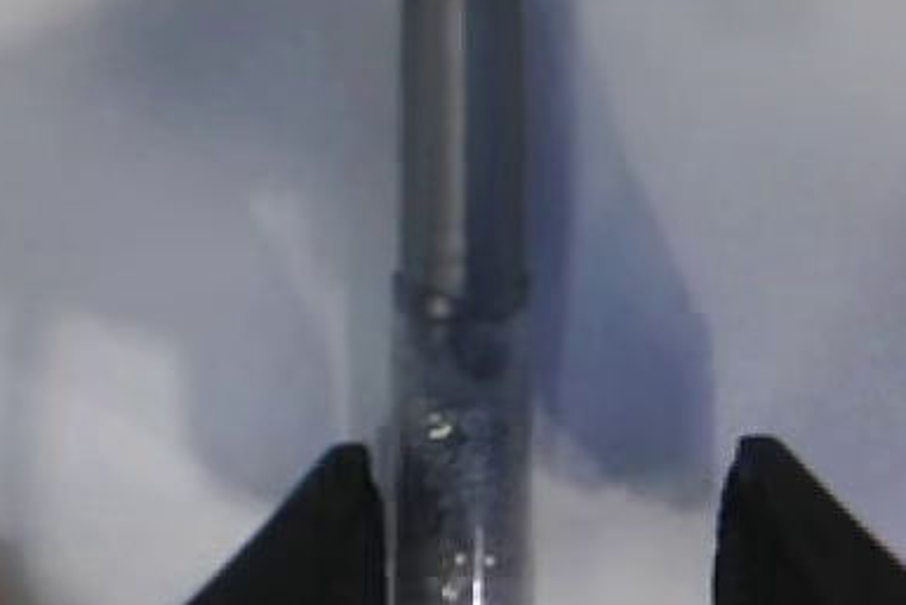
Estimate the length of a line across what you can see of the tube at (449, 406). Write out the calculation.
Actual size ≈ 1.5 cm
Opposite edges: (394, 406), (530, 406)
Apparent size = 530 − 394 = 136 px
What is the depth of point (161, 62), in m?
0.117
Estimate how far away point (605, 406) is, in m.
0.126
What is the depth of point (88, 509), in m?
0.129
